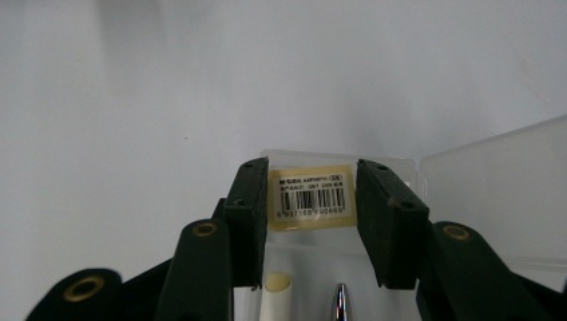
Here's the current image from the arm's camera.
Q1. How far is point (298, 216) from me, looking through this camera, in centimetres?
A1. I'd estimate 9.4 centimetres.

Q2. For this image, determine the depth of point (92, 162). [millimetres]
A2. Estimated at 159 millimetres.

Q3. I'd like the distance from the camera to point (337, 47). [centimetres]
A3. The depth is 17.6 centimetres.

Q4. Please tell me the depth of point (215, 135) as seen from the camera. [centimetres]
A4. 16.2 centimetres from the camera.

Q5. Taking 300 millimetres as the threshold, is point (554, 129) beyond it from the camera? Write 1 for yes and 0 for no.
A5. 0

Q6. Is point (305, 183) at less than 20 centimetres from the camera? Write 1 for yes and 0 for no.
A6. 1

